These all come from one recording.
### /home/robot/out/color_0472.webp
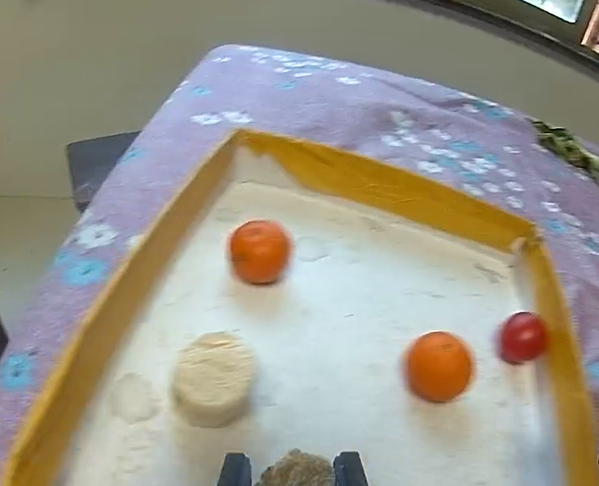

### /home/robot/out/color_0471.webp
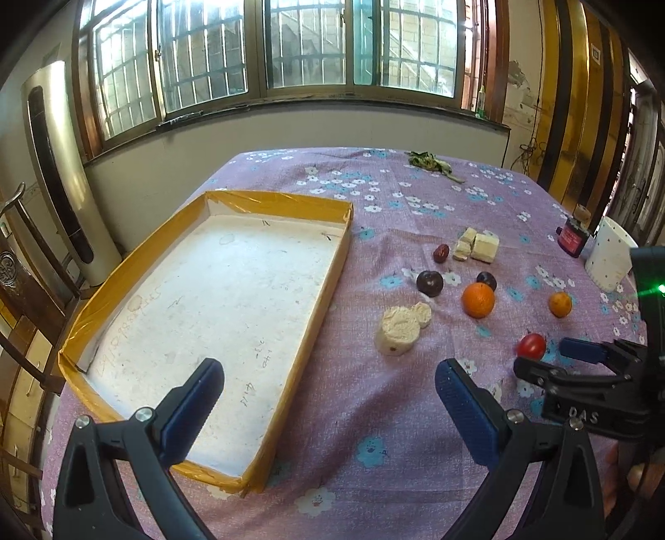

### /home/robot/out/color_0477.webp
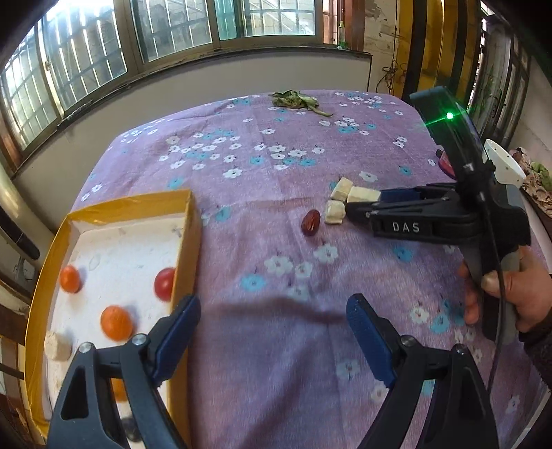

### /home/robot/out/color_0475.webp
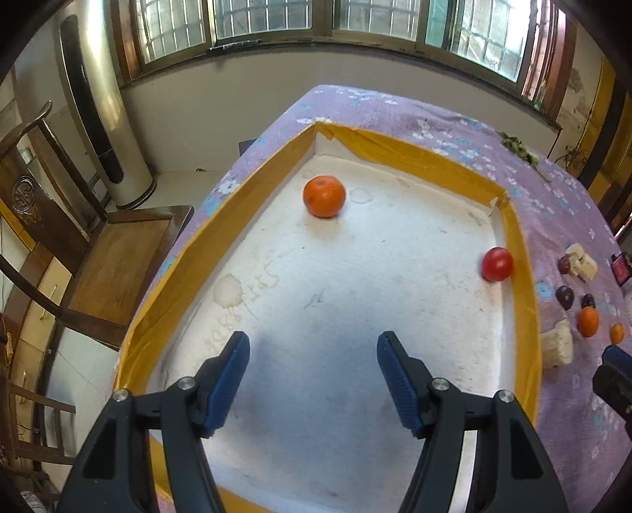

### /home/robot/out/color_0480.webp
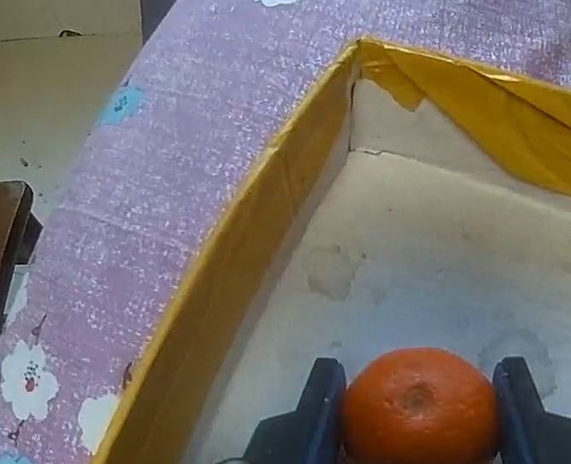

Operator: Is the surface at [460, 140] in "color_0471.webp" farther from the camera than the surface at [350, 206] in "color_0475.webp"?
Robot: yes
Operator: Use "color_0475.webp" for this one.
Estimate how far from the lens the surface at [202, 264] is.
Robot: 14.2 cm
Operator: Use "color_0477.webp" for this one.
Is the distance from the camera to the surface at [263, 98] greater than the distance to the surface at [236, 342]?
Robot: yes
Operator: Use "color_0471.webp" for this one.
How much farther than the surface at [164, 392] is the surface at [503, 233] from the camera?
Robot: 17.0 cm
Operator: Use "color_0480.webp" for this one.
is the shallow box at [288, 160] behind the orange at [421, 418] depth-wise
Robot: yes
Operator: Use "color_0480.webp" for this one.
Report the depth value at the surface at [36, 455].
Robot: 13.0 cm
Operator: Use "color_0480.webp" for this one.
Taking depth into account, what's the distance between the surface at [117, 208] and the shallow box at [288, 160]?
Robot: 7.1 cm
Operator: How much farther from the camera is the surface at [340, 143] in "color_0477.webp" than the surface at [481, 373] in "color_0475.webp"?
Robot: 18.8 cm
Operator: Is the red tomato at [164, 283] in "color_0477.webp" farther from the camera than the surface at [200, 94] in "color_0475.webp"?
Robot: no
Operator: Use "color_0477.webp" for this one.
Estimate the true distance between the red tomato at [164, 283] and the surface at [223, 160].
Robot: 21.1 cm
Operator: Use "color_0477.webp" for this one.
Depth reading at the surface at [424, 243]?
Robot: 19.7 cm
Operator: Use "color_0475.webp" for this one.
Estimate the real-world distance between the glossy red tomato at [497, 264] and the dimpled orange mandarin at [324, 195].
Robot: 15.4 cm
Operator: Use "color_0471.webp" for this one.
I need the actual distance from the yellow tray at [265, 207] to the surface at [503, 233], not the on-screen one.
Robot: 37.2 cm
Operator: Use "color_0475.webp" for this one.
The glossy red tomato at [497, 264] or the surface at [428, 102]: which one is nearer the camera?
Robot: the glossy red tomato at [497, 264]
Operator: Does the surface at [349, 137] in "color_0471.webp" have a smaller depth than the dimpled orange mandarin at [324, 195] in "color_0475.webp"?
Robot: no
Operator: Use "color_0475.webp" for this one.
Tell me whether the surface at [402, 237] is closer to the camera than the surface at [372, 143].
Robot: yes
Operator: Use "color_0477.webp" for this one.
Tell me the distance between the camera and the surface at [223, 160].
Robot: 30.3 cm
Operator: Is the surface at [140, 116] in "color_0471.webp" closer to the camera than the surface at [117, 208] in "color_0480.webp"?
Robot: no
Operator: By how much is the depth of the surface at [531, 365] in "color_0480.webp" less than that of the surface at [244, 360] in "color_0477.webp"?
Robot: 2.3 cm
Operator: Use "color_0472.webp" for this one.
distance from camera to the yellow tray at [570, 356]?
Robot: 21.7 cm
